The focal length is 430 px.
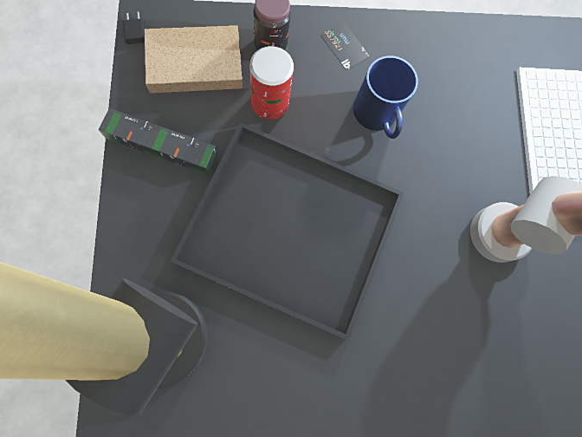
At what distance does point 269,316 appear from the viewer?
2.228 ft

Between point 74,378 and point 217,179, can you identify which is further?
point 217,179

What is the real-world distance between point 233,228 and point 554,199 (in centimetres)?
46.7

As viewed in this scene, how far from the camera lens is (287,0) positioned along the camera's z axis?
0.68 meters

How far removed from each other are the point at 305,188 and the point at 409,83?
242 millimetres

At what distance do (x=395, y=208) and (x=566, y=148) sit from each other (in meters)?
0.34

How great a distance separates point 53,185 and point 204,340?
0.98 meters

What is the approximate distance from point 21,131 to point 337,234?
1.19 metres

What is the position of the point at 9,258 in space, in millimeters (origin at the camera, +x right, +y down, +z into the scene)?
(-845, 121, 1283)

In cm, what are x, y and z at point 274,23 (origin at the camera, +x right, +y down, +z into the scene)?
(-2.6, -31.3, 69.0)

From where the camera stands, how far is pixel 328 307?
27.01 inches

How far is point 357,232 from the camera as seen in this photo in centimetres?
71.7

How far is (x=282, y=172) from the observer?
0.73 m

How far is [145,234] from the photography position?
69.4 cm

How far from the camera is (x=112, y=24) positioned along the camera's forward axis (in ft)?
4.87

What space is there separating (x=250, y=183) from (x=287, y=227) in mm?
97

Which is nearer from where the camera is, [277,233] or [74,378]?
[74,378]

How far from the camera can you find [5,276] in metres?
0.29

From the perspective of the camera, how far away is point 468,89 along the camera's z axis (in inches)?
31.40

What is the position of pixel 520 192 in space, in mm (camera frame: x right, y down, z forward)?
(404, -45, 758)
